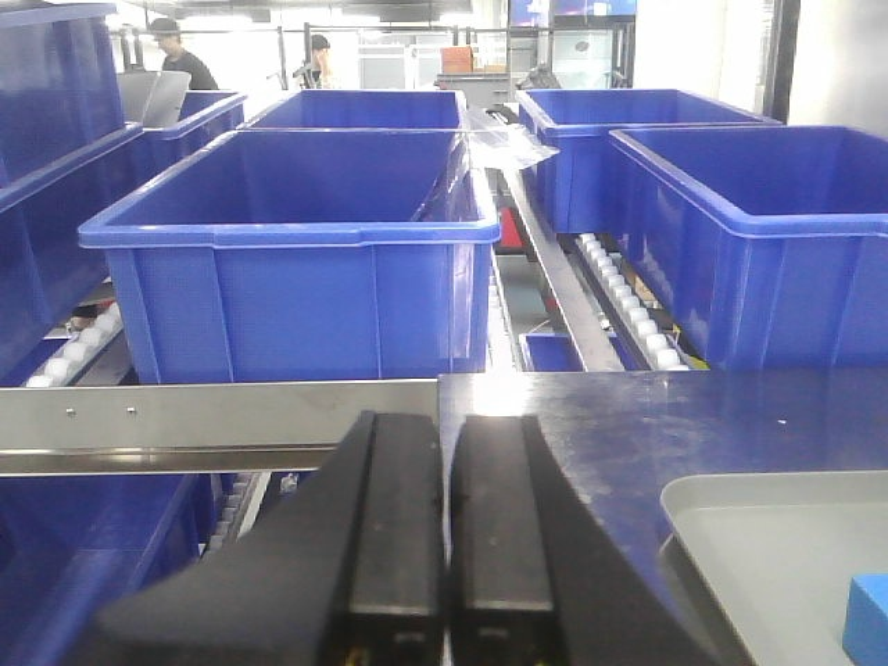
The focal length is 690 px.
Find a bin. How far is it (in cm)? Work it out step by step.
Position in the image: (287, 253)
Edges: (107, 258), (490, 250)
Size in the image = √((490 − 107)² + (258 − 250)²) = 383 px
Actual size ≈ 31.4 cm
Depth = focal length × actual size ÷ size in the image = 690 × 31.4 ÷ 383 = 56.6 cm
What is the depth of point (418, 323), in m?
0.599
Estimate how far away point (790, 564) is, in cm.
34.6
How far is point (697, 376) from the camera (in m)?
0.578
